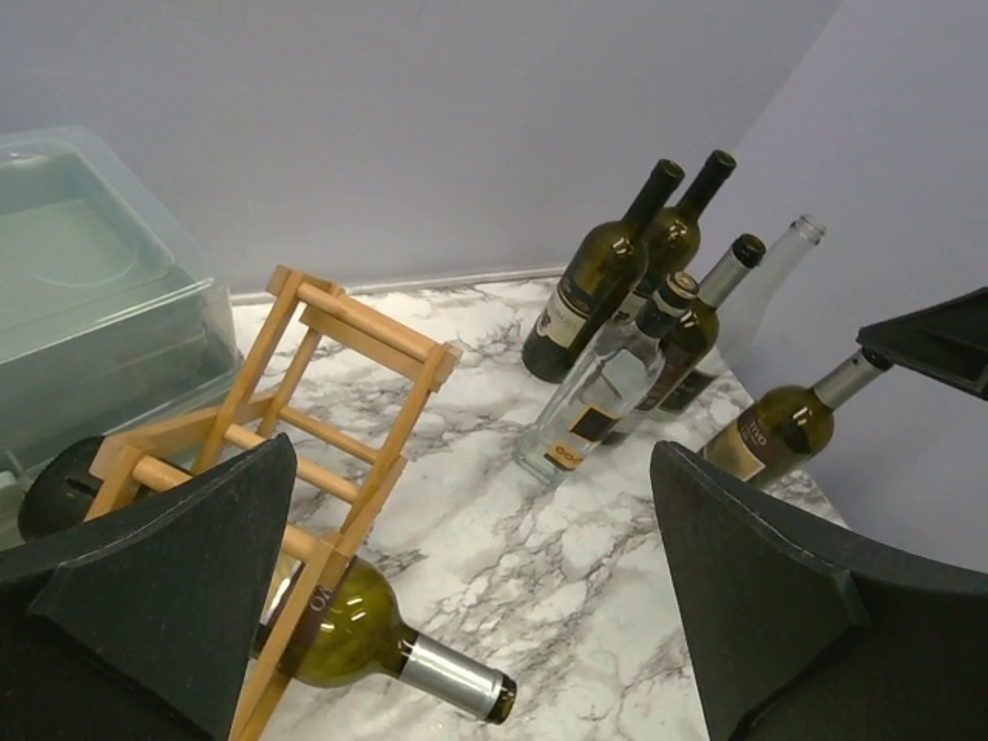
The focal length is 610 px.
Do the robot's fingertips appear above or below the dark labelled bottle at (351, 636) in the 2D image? above
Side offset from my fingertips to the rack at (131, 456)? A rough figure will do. left 17 cm
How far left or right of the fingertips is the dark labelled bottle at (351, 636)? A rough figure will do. left 7 cm
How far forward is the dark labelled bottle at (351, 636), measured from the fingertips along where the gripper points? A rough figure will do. 2 cm
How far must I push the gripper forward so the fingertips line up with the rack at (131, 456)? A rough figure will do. 7 cm
